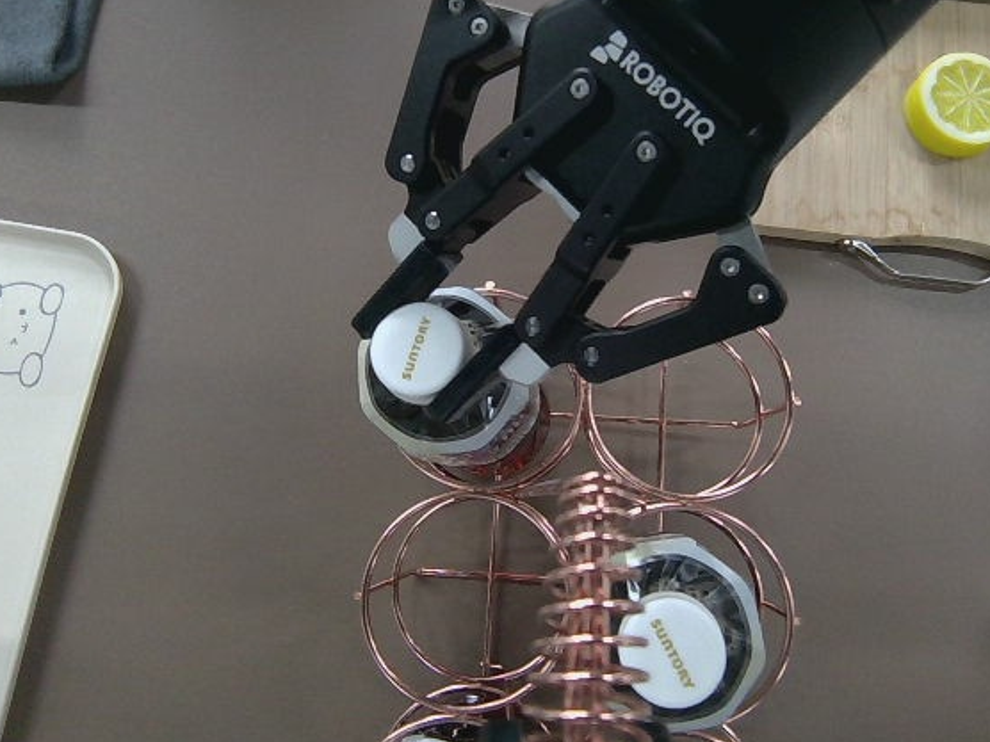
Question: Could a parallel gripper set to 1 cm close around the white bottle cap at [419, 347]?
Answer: no

